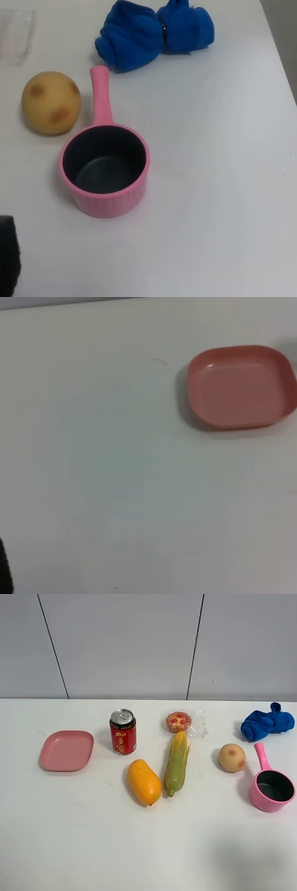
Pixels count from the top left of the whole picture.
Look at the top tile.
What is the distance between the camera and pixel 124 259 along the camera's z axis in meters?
0.327

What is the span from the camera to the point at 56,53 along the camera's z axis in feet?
1.584

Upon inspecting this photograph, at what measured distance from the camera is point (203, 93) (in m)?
0.448

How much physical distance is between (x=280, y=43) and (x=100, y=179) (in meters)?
0.595

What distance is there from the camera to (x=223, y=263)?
0.326 metres

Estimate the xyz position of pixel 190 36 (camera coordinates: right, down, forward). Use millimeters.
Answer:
(52, -138, 460)

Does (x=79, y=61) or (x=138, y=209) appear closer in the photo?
(x=138, y=209)

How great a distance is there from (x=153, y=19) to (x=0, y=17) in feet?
0.737

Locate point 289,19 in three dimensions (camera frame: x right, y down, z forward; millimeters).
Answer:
(285, -259, 746)

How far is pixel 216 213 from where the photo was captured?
1.163 feet

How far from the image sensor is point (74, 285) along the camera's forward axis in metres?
0.314

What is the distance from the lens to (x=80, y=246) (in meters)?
0.334

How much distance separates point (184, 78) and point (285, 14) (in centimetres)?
39.9

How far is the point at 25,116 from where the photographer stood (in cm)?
38.9

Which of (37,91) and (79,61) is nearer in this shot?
(37,91)

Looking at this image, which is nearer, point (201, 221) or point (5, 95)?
point (201, 221)

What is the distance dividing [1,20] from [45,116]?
22.0 cm
